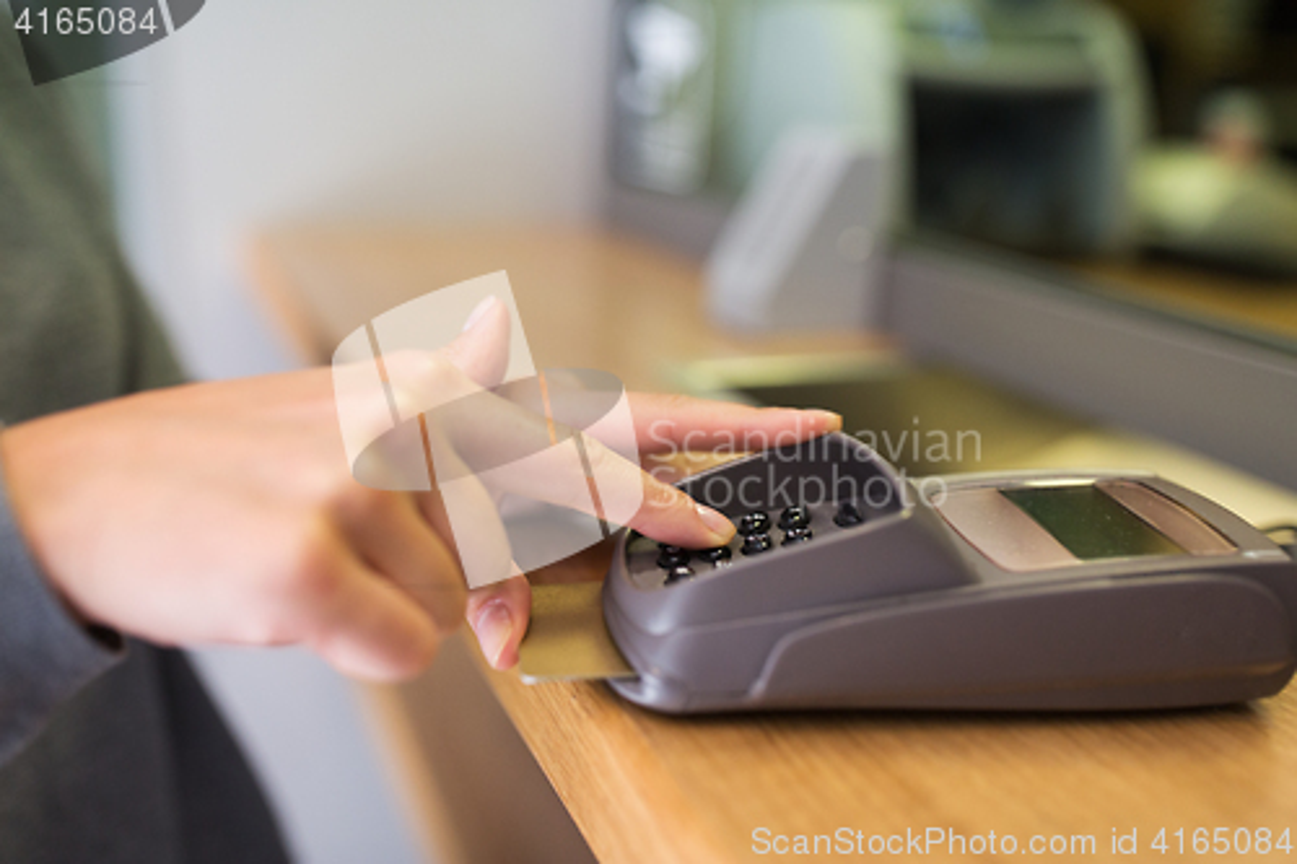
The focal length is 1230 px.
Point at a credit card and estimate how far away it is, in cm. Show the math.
Pixel: (569, 636)
Opposite edges: (546, 585), (590, 678)
Apparent size = sqrt((590 - 546)**2 + (678 - 585)**2) = 103 px
Actual size ~ 3.3 cm
Distance = focal length * actual size / apparent size = 1230 * 3.3 / 103 = 39.4 cm
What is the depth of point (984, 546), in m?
0.390
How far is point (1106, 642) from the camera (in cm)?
37.7
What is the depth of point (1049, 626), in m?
0.373
